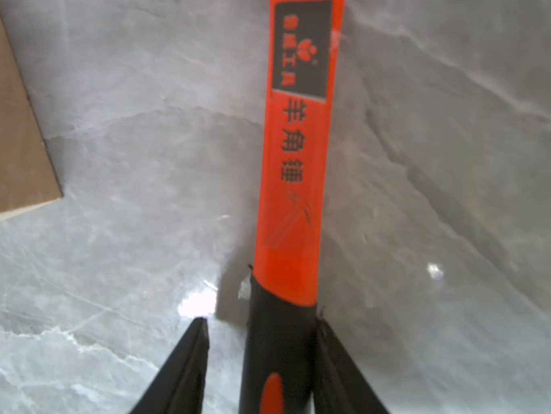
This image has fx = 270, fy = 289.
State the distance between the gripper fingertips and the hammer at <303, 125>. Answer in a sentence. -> The hammer at <303, 125> sits 6.9 cm from the gripper's fingertips.
